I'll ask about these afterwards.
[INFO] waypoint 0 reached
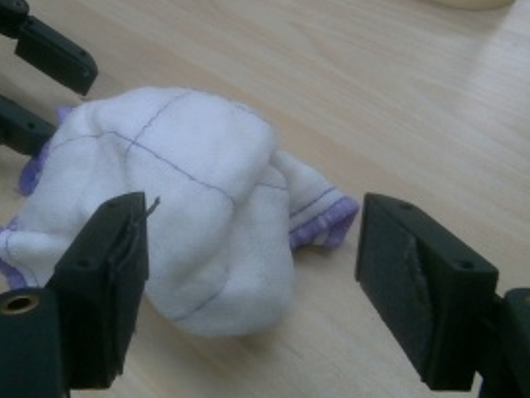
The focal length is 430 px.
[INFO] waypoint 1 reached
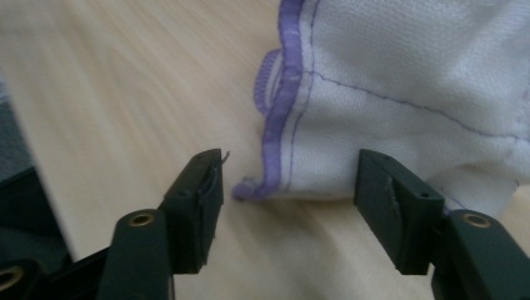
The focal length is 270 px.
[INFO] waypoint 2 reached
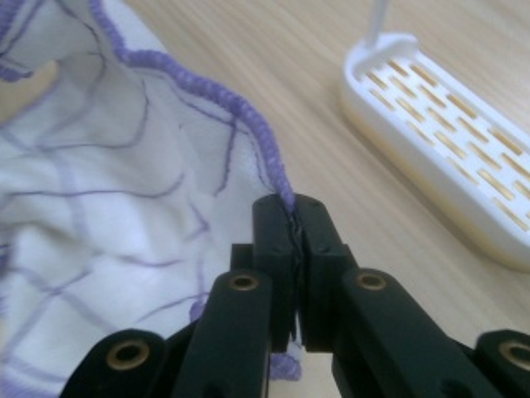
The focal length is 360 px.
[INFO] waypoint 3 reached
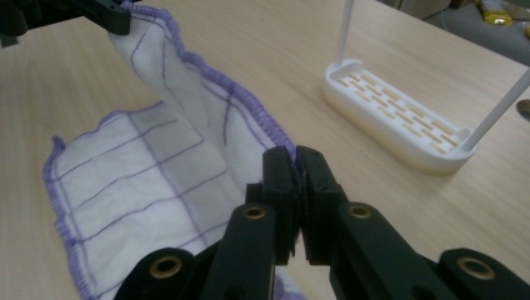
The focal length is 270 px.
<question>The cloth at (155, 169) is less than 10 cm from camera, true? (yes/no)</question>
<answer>No</answer>
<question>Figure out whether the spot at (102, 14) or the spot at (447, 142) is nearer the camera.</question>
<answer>The spot at (102, 14)</answer>
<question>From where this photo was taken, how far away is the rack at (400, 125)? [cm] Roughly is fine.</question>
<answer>27 cm</answer>
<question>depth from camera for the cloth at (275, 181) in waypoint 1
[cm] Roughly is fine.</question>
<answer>11 cm</answer>
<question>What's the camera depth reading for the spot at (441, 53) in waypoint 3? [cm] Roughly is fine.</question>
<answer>37 cm</answer>
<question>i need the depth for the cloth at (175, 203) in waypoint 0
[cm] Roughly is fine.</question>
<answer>12 cm</answer>
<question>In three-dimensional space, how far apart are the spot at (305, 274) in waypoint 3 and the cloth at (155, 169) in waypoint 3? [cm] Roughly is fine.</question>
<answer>16 cm</answer>
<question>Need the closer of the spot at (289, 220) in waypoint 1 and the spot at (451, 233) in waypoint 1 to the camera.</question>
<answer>The spot at (451, 233) in waypoint 1</answer>
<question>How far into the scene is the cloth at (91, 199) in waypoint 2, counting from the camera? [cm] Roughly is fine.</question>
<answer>20 cm</answer>
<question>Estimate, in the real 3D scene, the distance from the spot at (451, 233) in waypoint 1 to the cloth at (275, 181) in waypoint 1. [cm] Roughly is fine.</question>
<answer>6 cm</answer>
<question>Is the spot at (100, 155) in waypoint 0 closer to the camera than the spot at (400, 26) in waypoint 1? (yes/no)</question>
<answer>No</answer>
